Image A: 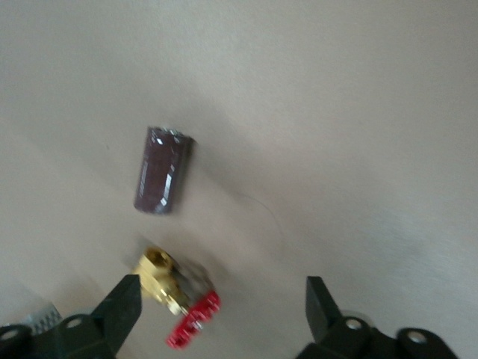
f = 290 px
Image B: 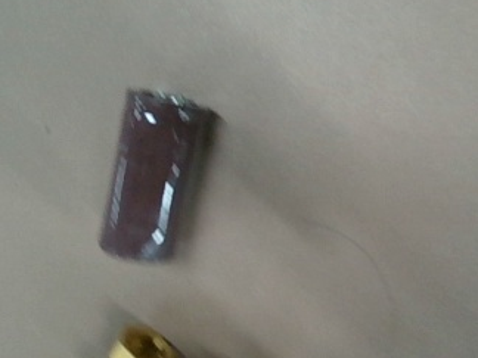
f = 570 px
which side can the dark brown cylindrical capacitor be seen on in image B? left
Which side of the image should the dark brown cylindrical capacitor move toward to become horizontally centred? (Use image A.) right
